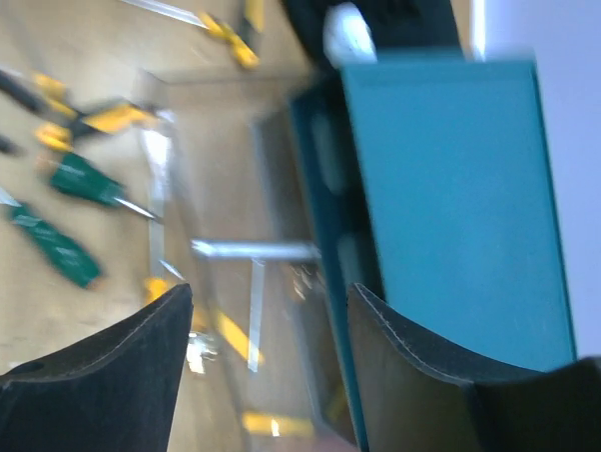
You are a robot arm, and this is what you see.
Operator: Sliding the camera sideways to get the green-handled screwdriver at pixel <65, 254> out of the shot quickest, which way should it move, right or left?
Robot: Right
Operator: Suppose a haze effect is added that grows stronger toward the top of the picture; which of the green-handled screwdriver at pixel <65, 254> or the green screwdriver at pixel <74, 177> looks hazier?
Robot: The green screwdriver
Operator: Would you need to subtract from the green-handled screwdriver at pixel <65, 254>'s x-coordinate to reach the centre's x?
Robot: No
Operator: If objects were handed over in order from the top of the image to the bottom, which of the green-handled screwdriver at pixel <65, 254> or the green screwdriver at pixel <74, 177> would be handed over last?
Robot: The green-handled screwdriver
